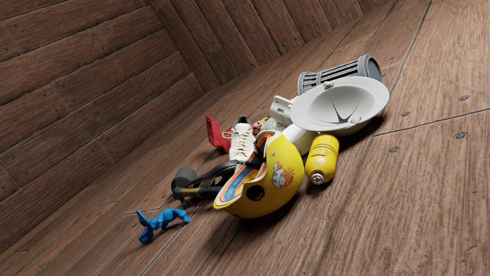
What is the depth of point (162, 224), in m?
1.032
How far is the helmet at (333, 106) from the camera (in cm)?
98.2
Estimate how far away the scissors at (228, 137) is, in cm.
139.0
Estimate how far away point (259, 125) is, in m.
1.444
